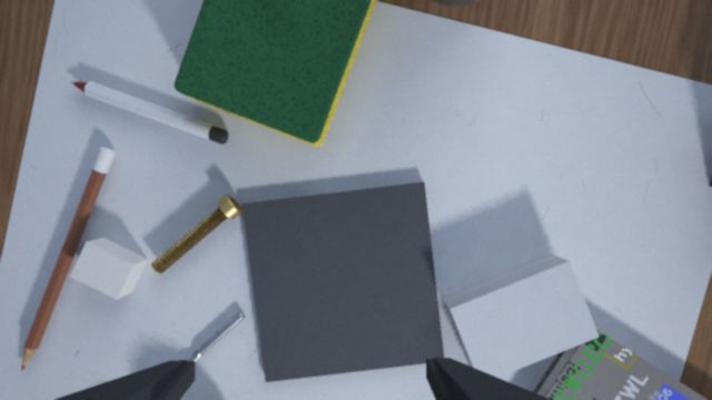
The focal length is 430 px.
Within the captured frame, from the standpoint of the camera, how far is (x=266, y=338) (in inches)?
9.09

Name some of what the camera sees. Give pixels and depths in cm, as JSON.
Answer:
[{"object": "pen", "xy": [152, 111], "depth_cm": 22.2}, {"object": "block", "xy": [521, 316], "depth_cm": 21.3}, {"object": "tile", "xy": [344, 281], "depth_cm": 22.9}, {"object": "sponge", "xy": [275, 60], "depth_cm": 19.8}, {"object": "pencil", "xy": [68, 252], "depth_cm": 22.7}, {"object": "bolt", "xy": [198, 233], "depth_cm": 22.4}]

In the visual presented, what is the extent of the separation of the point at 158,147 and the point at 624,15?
10.17 inches

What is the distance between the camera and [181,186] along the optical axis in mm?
232

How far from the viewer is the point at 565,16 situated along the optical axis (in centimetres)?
22.8

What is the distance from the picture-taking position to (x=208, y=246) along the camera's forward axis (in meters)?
0.233

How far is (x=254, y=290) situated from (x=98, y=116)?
4.93 inches

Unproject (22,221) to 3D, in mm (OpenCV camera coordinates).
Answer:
(-181, 12, 233)

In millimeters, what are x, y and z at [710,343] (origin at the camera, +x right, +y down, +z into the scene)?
(195, 79, 236)

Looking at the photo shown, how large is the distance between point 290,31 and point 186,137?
8.2cm

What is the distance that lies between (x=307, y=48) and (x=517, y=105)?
0.115m

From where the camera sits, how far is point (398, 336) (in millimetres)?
231

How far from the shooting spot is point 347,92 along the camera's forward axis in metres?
0.229

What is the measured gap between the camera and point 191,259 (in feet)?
0.767

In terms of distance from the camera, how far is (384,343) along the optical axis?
0.757 feet
